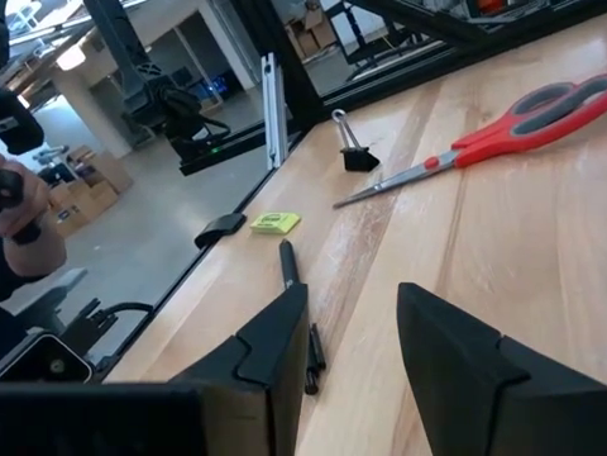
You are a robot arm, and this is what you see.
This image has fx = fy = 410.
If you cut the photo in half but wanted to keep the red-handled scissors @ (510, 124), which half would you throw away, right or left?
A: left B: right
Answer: A
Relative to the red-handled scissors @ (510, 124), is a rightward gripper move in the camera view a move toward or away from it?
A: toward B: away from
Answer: A
